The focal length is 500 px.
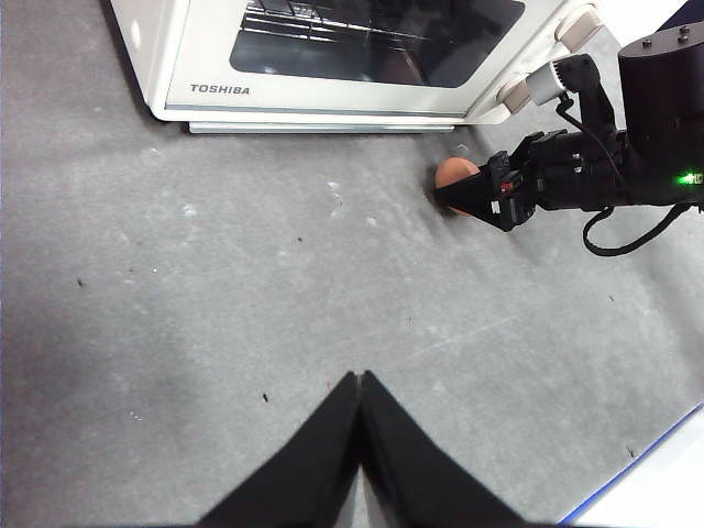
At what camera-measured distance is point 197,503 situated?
258mm

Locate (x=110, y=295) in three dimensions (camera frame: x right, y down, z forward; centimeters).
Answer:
(-14.4, 1.8, 28.9)

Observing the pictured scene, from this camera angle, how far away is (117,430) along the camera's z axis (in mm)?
257

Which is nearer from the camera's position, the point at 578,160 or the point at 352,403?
the point at 352,403

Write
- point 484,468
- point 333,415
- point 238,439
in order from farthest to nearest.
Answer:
1. point 484,468
2. point 238,439
3. point 333,415

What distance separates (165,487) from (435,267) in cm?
26.1

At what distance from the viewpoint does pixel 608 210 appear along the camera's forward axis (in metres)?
0.406

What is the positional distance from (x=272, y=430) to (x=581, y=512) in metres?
0.243

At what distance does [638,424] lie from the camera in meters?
0.448

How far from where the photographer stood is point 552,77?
1.148 feet

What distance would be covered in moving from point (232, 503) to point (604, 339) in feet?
1.601

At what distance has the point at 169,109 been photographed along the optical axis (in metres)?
0.333

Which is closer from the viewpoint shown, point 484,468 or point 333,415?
point 333,415

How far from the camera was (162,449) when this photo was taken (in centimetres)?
26.3

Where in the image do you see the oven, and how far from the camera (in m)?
[330, 55], 0.352 m

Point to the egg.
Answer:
[453,172]

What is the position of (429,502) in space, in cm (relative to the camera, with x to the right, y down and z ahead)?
(0.9, 3.2, 6.8)

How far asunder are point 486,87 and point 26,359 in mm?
418

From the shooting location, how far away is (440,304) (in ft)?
1.342
